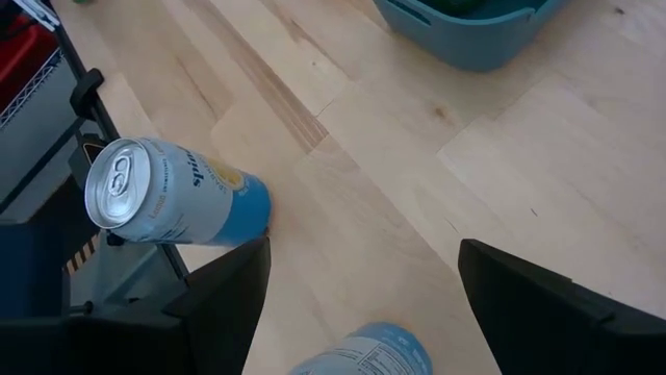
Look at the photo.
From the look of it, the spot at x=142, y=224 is 0.191 m from the camera.
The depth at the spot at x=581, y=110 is 0.222 m.
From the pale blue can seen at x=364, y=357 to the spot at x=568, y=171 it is 0.177 m.
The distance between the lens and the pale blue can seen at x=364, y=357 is 0.154 m.
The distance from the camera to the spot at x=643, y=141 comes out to 0.207 m.
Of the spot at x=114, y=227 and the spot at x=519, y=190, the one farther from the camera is the spot at x=519, y=190.
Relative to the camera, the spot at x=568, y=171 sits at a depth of 0.218 m.
